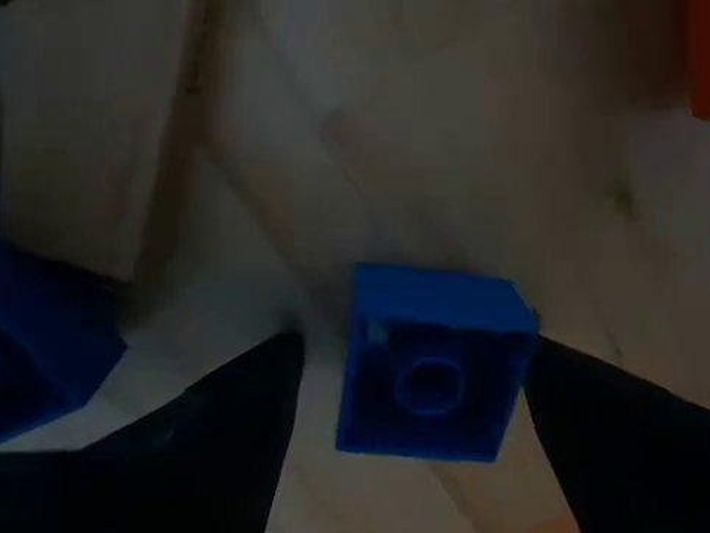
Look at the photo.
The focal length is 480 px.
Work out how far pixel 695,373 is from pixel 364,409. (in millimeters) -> The distance is about 80mm.
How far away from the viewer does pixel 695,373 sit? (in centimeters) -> Its depth is about 10.9cm.
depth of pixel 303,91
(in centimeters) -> Depth: 8.4cm.
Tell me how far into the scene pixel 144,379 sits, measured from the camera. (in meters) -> It's 0.111m away.
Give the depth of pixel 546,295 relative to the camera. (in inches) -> Roughly 4.0in.
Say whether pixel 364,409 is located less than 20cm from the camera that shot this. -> Yep
